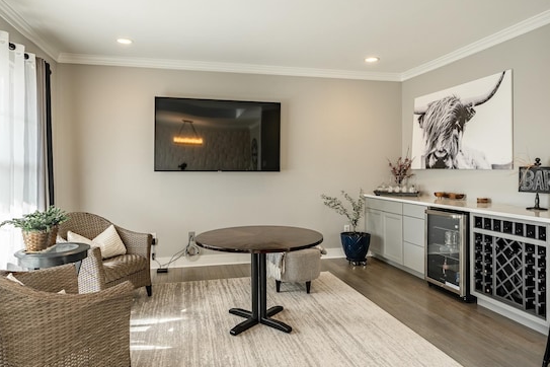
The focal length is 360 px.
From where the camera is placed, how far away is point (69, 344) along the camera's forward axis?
181 cm

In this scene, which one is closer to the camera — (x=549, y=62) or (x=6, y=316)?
(x=6, y=316)

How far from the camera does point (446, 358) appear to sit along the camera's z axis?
247cm

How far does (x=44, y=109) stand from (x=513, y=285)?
15.4 feet

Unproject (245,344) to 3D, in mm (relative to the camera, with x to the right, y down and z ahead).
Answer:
(-216, 1171, 2633)

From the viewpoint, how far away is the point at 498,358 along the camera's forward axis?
249 cm

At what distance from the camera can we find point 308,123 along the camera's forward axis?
5082 mm

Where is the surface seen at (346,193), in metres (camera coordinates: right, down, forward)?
(1.04, 0.14, 5.25)

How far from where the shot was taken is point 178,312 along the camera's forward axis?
10.5ft

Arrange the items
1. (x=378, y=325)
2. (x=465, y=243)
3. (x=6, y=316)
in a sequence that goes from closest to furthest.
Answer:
(x=6, y=316) < (x=378, y=325) < (x=465, y=243)

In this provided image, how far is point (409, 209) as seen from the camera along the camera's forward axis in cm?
430

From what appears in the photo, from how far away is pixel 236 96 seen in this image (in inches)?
191

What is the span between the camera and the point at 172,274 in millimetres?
4414

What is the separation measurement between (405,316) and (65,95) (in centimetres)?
448

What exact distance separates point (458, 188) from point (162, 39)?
3.81 meters

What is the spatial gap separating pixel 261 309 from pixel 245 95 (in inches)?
116

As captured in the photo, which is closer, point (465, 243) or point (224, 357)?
point (224, 357)

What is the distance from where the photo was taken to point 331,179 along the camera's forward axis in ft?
17.0

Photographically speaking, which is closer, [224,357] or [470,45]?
[224,357]

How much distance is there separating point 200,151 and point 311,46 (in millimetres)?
1872

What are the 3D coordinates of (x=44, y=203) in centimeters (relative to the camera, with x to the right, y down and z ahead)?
(-237, 20, 363)

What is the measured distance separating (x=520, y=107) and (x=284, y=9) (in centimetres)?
249

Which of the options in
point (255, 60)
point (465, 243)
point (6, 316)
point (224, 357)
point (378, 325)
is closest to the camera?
point (6, 316)
